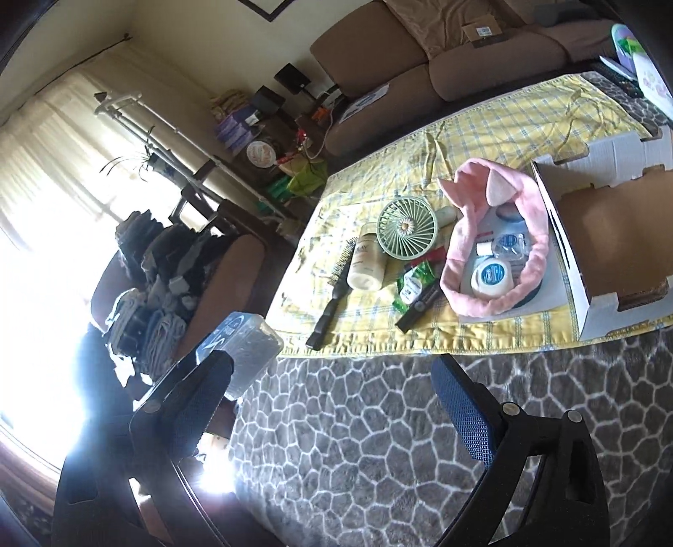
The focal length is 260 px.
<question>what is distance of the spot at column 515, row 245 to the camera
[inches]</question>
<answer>8.3 in, roughly.</answer>
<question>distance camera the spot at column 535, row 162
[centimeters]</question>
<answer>Close to 18.7 cm.</answer>
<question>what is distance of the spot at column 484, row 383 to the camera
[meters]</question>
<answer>Depth: 0.186 m.</answer>
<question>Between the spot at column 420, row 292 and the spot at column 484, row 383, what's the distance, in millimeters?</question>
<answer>Approximately 123 mm.</answer>
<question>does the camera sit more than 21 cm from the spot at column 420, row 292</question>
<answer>Yes.</answer>
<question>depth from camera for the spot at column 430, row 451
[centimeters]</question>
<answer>18.3 cm or so.</answer>
